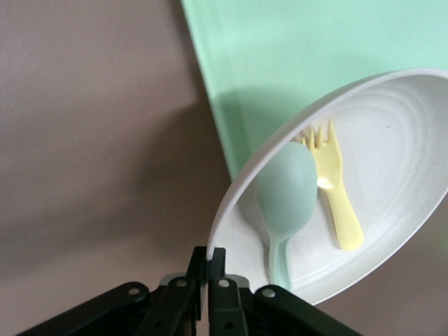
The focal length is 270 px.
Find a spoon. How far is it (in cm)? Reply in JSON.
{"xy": [287, 181], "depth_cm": 14.3}
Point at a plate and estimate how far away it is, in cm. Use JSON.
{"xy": [389, 117], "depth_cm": 15.3}
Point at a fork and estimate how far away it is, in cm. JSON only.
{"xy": [325, 152], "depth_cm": 15.6}
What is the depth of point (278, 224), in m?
0.156
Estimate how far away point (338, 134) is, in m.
0.153
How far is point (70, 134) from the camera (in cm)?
18.3
